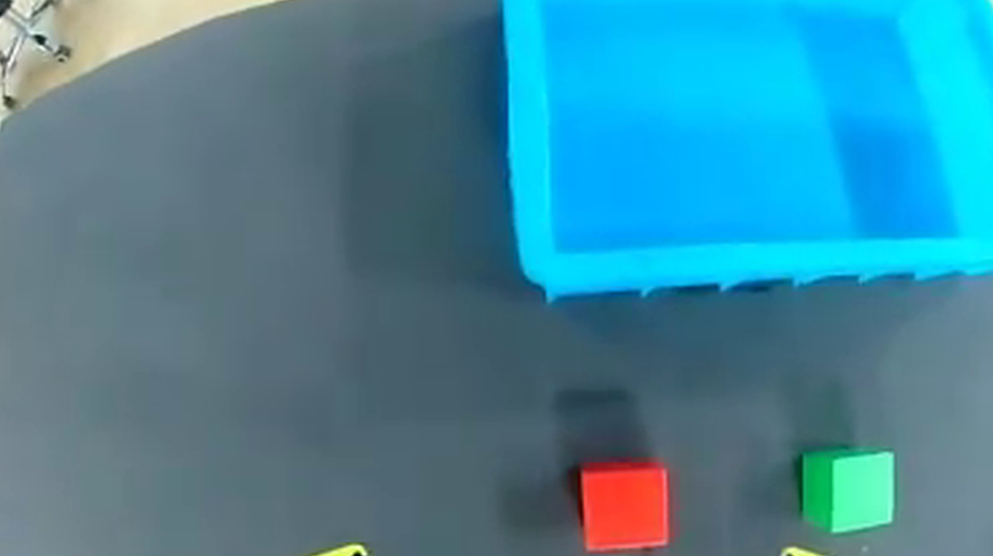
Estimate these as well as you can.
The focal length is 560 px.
If I drag the red cube seen at 627,498 straight away from the green cube seen at 847,485, which way does it move in the image, left or right?
Answer: left
If this camera image were flipped horizontally twice, which side of the red cube seen at 627,498 would the green cube seen at 847,485 be on: left or right?
Answer: right
